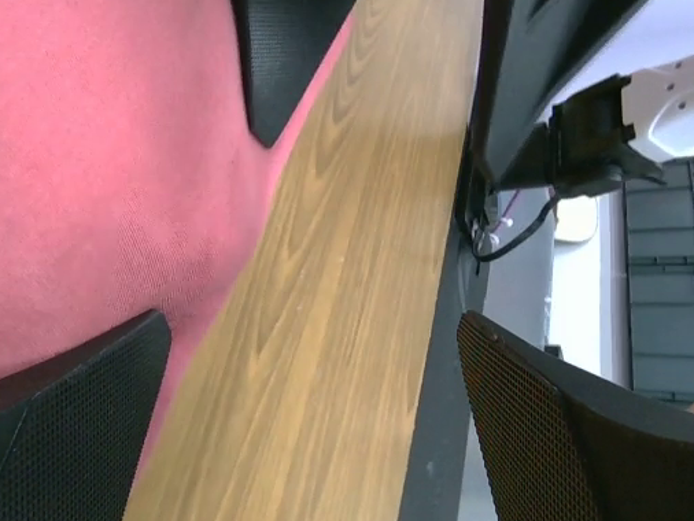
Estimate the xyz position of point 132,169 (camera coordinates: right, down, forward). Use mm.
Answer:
(-59, -25, 146)

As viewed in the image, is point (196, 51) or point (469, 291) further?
point (469, 291)

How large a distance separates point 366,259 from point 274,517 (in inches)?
5.64

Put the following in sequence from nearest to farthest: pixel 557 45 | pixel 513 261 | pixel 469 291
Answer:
pixel 557 45 → pixel 469 291 → pixel 513 261

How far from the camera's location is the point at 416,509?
371 mm

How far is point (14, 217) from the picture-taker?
11.7 centimetres

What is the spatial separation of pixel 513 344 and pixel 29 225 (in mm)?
111

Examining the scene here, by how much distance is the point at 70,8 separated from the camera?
0.424 ft

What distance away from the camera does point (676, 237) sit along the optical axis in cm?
220.6

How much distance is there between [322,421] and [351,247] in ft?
0.300

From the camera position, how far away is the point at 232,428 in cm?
19.6

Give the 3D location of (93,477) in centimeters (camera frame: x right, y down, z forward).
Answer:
(-5.1, 4.3, 10.5)

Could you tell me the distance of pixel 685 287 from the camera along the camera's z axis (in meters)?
2.158

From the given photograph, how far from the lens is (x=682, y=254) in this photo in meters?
2.187

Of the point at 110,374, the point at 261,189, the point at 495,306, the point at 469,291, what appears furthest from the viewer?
the point at 495,306

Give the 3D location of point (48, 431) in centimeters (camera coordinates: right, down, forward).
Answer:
(-5.0, 2.9, 8.8)

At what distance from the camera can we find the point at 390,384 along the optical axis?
336mm

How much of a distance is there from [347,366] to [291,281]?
7.1cm

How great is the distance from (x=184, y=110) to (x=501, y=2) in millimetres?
96

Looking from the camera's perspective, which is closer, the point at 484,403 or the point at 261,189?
the point at 484,403

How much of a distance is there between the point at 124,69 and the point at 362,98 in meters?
0.182

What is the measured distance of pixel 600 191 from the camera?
460mm

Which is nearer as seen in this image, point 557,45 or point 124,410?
point 124,410
